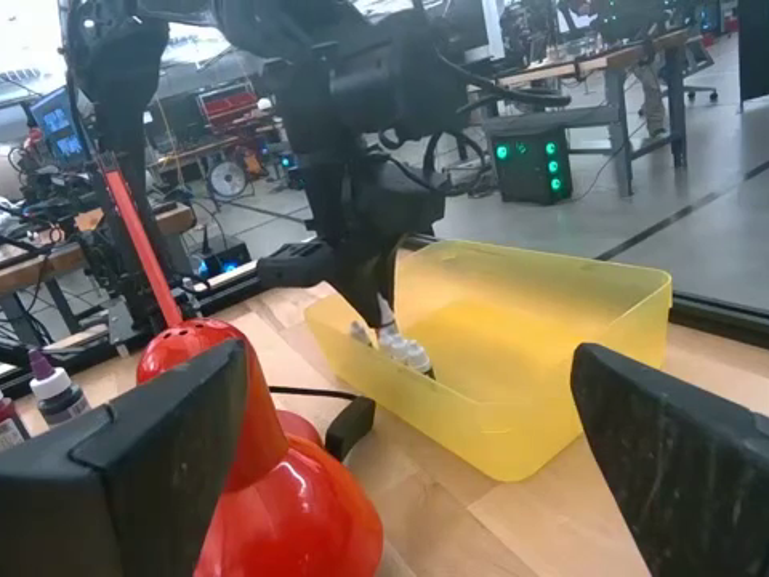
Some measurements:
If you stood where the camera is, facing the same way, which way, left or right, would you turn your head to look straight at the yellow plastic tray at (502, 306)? right
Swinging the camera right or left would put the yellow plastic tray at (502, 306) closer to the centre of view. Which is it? right
